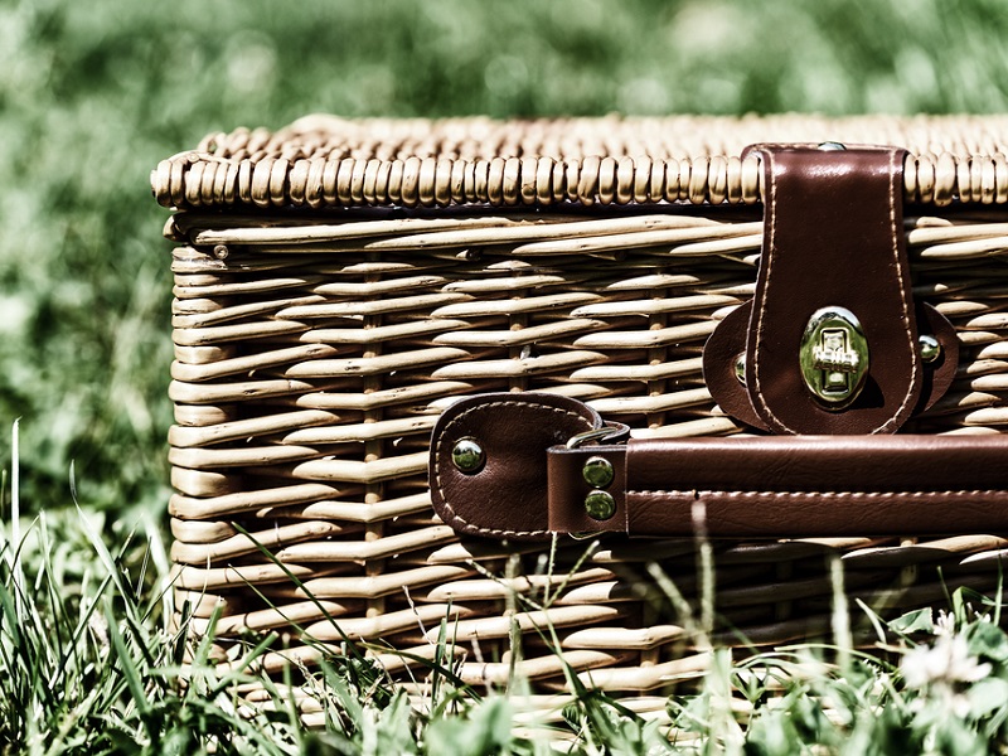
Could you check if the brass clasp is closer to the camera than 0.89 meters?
Yes.
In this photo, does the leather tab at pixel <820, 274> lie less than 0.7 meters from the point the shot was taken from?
Yes.
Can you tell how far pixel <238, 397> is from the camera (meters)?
0.51 meters.
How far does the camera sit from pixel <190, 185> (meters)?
0.49 meters.
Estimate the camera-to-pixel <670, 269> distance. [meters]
0.50 meters.
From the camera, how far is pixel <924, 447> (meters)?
0.48 meters.
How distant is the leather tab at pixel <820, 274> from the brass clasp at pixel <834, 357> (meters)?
0.03 meters.
